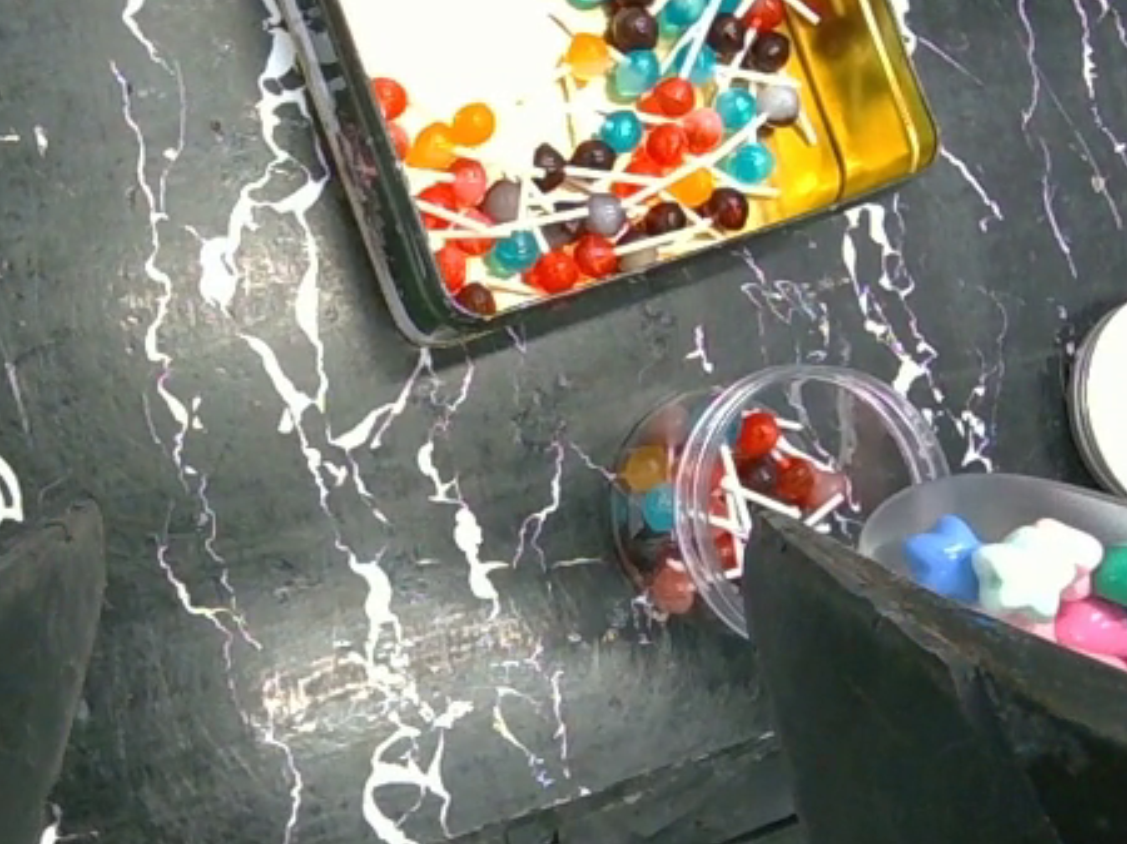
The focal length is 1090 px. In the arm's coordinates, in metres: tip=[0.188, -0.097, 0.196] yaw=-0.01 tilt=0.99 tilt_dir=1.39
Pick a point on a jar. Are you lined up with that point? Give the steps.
Jar: pixel (805, 442)
Spot straight below the gripper: (270, 514)
Error right in the image: about 0.181 m
Error up in the image: about 0.025 m
Image right, in the arm's axes = (cos(yaw), sin(yaw)) = (cos(-0.01), sin(-0.01)) = (1.000, -0.010)
Image up, in the arm's axes = (-sin(yaw), cos(yaw)) = (0.010, 1.000)
Move = error right * image right + error up * image up = 0.181 * (1.000, -0.010) + 0.025 * (0.010, 1.000) = (0.181, 0.023) m
Goal = tip + move = (0.188, -0.097) + (0.181, 0.023) = (0.369, -0.074) m
Distance to move = sqrt(0.181^2 + 0.023^2) = 0.182 m
Lined up (within 0.02 m)? 0.182 >= 0.02, so no
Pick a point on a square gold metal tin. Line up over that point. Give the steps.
Square gold metal tin: pixel (865, 106)
Spot straight below the gripper: (270, 514)
Error right in the image: about 0.185 m
Error up in the image: about 0.132 m
Image right, in the arm's axes = (cos(yaw), sin(yaw)) = (cos(-0.01), sin(-0.01)) = (1.000, -0.010)
Image up, in the arm's axes = (-sin(yaw), cos(yaw)) = (0.010, 1.000)
Move = error right * image right + error up * image up = 0.185 * (1.000, -0.010) + 0.132 * (0.010, 1.000) = (0.186, 0.130) m
Goal = tip + move = (0.188, -0.097) + (0.186, 0.130) = (0.374, 0.033) m
Distance to move = sqrt(0.186^2 + 0.130^2) = 0.227 m
Lined up before moving (within 0.02 m)? 0.227 >= 0.02, so no
